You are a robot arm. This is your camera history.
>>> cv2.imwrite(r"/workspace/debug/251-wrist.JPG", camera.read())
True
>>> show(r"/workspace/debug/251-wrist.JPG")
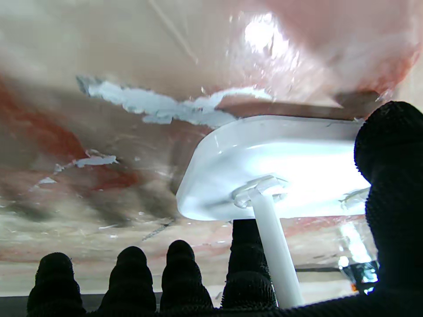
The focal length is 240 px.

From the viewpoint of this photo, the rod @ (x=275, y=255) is 10 cm away.
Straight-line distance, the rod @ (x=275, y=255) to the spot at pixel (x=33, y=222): 15 cm.
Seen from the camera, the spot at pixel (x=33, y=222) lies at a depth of 14 cm.
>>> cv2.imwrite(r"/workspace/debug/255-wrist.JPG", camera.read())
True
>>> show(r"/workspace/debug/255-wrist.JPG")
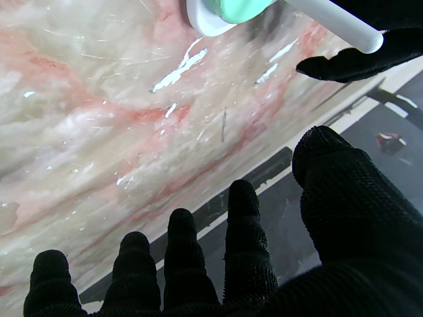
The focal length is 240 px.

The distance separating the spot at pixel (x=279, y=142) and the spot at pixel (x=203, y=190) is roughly 24 cm.
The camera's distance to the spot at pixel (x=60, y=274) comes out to 11 cm.
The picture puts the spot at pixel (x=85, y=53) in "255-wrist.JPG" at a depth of 13 cm.
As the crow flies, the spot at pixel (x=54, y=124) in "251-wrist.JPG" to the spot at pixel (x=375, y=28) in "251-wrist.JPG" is 9 cm.
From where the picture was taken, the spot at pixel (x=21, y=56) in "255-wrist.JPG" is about 11 cm away.
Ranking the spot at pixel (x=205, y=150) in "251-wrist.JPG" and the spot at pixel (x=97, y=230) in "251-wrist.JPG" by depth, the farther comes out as the spot at pixel (x=97, y=230) in "251-wrist.JPG".
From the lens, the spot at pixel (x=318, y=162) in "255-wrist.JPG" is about 8 cm away.
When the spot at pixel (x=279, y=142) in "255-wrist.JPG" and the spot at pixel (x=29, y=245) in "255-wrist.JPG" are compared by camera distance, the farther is the spot at pixel (x=279, y=142) in "255-wrist.JPG".
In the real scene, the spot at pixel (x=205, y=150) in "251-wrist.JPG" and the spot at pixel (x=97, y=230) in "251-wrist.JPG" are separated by 13 cm, point to point.
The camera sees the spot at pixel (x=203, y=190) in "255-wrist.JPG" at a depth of 55 cm.
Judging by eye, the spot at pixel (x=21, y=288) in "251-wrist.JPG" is 32 cm from the camera.
